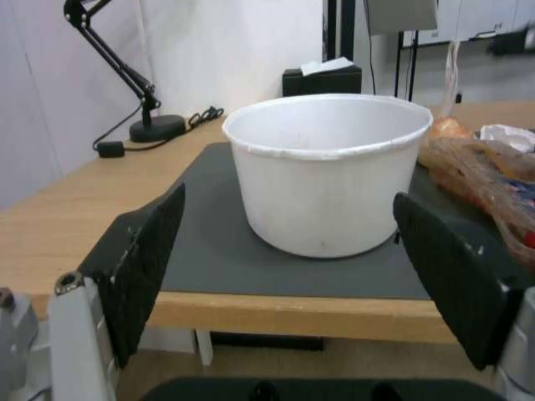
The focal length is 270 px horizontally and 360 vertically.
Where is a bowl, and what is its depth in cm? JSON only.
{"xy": [329, 177], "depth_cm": 22.5}
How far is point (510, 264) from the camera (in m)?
0.077
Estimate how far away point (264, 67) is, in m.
0.831
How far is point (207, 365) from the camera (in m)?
1.115
